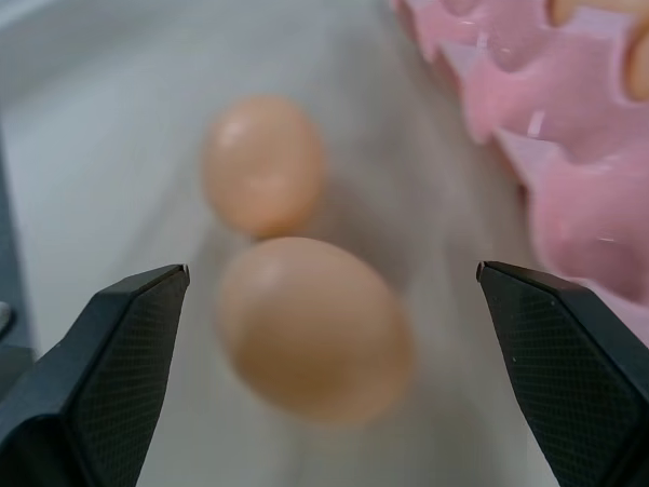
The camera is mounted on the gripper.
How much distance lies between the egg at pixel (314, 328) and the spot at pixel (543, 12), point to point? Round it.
About 13 centimeters apart.
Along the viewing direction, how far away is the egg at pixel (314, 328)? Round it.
About 9 centimeters.
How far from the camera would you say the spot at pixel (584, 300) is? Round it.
The spot at pixel (584, 300) sits about 7 centimeters away.
